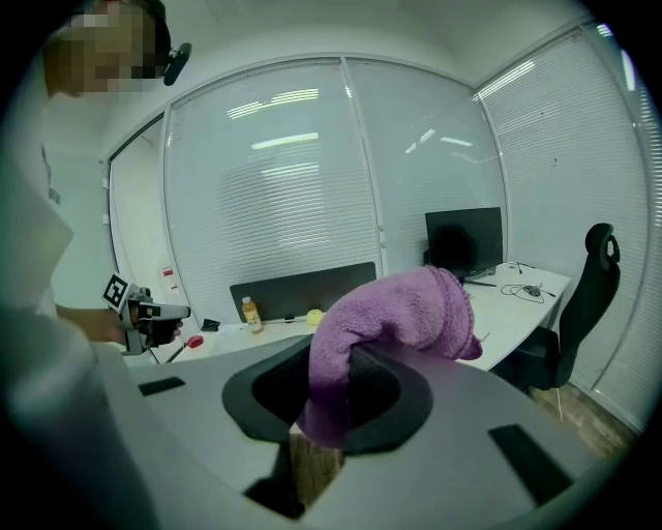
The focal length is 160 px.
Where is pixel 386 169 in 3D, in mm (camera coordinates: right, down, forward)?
(299, -503, 756)

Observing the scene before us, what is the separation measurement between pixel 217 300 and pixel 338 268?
0.75 meters

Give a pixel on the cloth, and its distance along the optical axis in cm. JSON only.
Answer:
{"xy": [389, 321], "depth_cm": 7.5}

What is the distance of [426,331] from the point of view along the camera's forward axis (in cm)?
7.3

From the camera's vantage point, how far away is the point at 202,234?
29.07 inches

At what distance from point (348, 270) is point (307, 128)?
0.80 metres

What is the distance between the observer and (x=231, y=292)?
772mm

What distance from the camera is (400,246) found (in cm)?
83.7

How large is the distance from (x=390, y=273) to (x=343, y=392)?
0.84 meters

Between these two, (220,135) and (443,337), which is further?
(220,135)

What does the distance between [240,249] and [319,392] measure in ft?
2.82

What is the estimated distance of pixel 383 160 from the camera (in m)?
0.75

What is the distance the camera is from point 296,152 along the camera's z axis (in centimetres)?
71.3

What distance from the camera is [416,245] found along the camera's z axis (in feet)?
2.77

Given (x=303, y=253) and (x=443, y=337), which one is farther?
(x=303, y=253)

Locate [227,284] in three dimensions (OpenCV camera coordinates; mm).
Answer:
(-597, 129, 799)

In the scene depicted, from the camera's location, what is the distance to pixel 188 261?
29.70 inches
